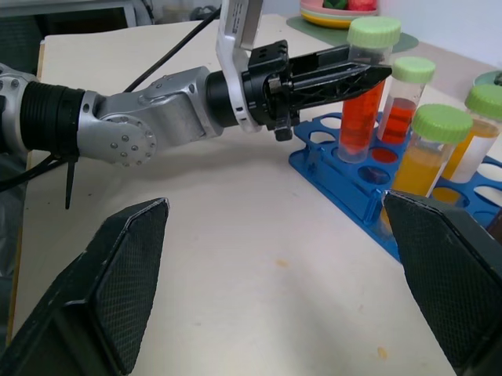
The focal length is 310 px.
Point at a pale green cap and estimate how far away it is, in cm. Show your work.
Position in the image: (369, 31)
Edge pixels: (348, 32), (400, 32)
Apparent size = 400 − 348 = 52 px
Real size ≈ 3.6 cm
Depth = focal length × real size ÷ apparent size = 310 × 3.6 ÷ 52 = 21.5 cm
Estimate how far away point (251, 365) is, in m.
0.198
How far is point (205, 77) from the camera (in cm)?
26.4
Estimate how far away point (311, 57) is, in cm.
25.4
